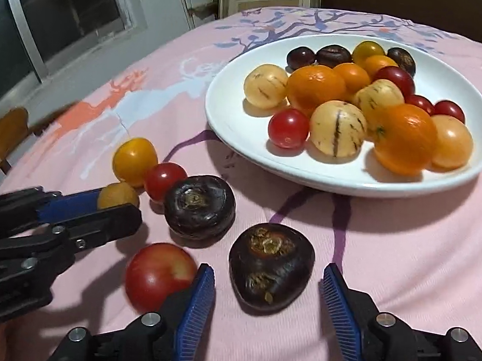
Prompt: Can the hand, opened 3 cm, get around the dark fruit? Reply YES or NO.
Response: NO.

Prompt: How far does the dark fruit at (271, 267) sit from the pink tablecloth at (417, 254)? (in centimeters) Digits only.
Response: 8.5

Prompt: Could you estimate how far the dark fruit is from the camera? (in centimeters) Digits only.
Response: 11.8

